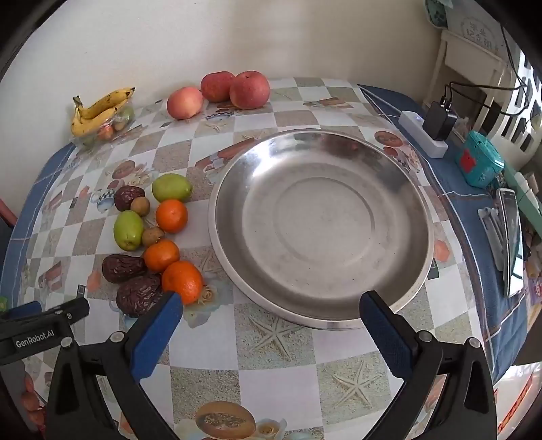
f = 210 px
Q: Between the spot at (344, 369) and the spot at (99, 288), how far is it?
(A) 0.280 m
(B) 0.502 m
A: A
Q: Check the photo: how much farther is the spot at (258, 302) than the spot at (396, 360)?
(A) 0.086 m
(B) 0.045 m
A: A
Q: Estimate the distance between the camera and the spot at (99, 288).
(A) 0.045 m
(B) 0.184 m
(C) 0.022 m
(D) 0.091 m
A: B
Q: Is it the spot at (344, 369) or the spot at (284, 95) that's farther from the camera?
(A) the spot at (284, 95)
(B) the spot at (344, 369)
A: A
Q: please estimate depth for the spot at (152, 270)
(A) 0.101 m
(B) 0.178 m
A: B
Q: From this vantage point, how far off is the spot at (221, 311)?
(A) 1.021 m
(B) 0.176 m
(C) 0.316 m
(D) 0.568 m
A: B
